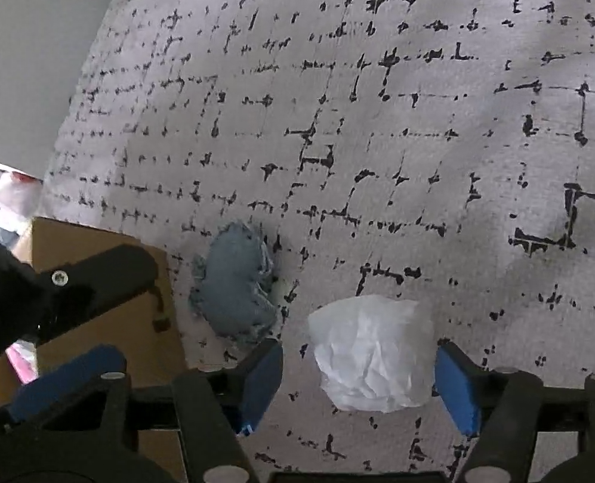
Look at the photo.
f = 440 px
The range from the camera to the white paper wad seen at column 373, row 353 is fifteen centimetres.
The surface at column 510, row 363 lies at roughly fifteen centimetres from the camera.
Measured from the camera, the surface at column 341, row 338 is fifteen centimetres away.
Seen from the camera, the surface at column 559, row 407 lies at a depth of seven centimetres.
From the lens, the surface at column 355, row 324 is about fifteen centimetres away.
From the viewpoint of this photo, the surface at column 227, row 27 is thirty centimetres away.
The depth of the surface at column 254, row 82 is twenty-seven centimetres.
